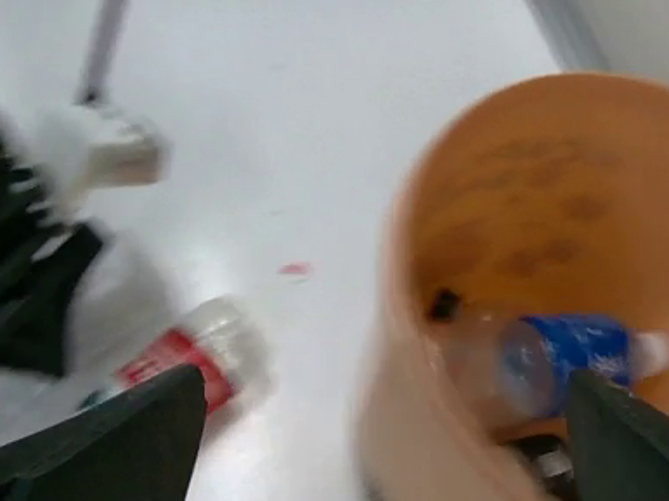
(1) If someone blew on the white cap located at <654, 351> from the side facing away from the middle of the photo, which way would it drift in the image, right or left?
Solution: left
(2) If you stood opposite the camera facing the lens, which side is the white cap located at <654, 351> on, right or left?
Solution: left
